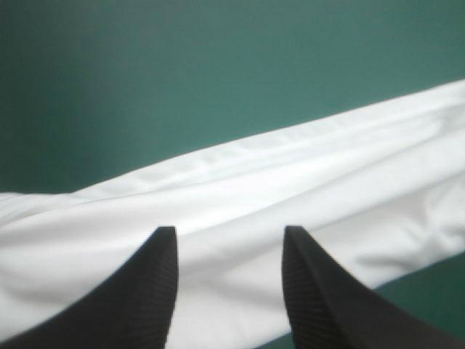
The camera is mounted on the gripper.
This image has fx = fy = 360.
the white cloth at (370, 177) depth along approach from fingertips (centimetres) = 17.4
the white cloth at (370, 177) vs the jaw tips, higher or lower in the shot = higher
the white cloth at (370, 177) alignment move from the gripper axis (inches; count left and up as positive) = (-4.7, -2.0)
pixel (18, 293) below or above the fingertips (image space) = below
